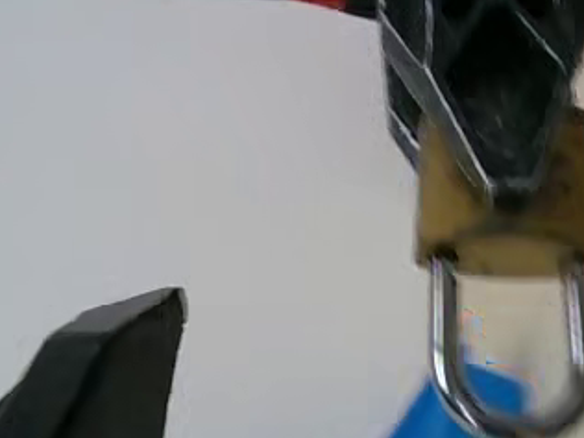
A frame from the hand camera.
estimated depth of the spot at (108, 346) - 7.8 cm.
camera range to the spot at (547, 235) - 9.0 cm.
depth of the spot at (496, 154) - 8.7 cm.
